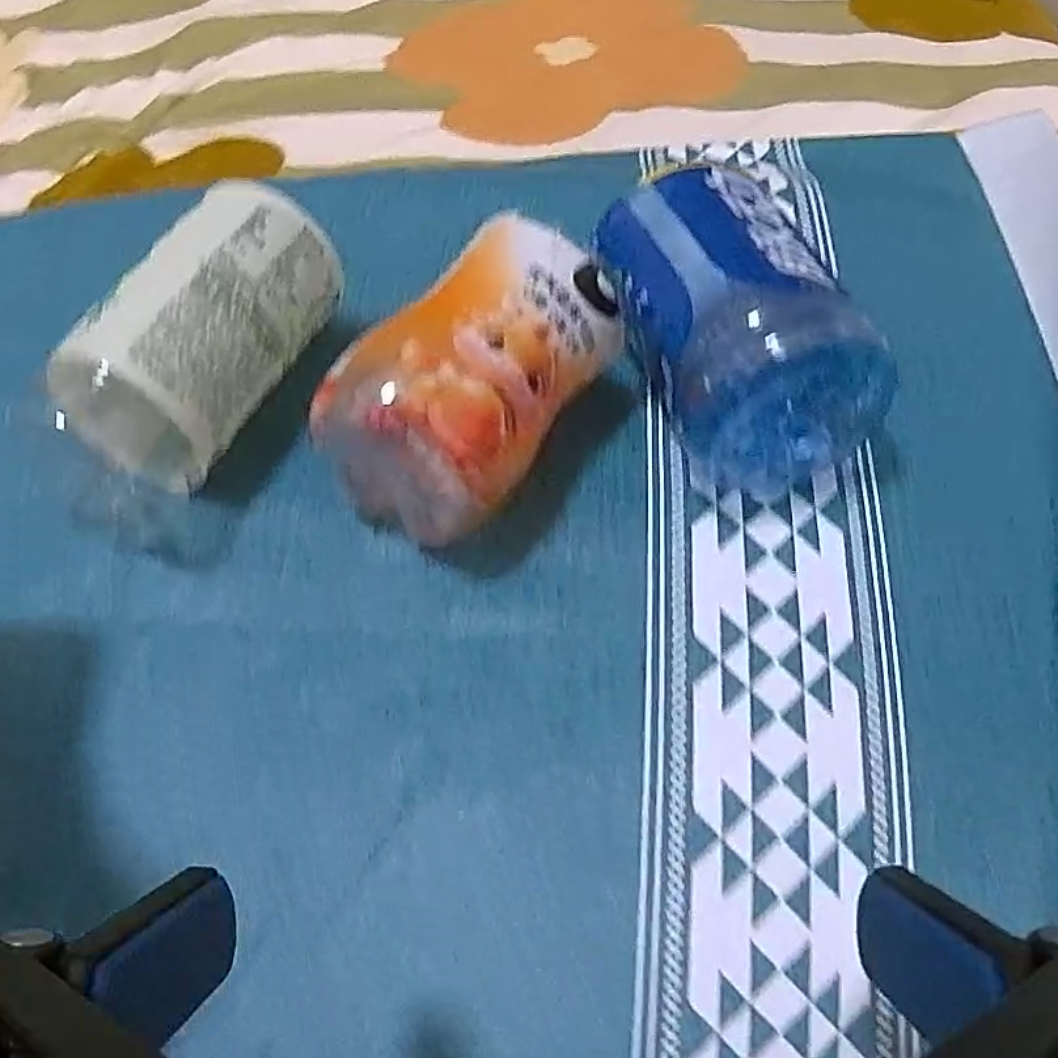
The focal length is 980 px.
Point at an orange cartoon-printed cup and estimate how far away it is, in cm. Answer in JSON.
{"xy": [432, 418], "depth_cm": 23.9}
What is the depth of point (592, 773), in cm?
25.2
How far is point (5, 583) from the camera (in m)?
0.291
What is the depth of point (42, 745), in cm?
26.5
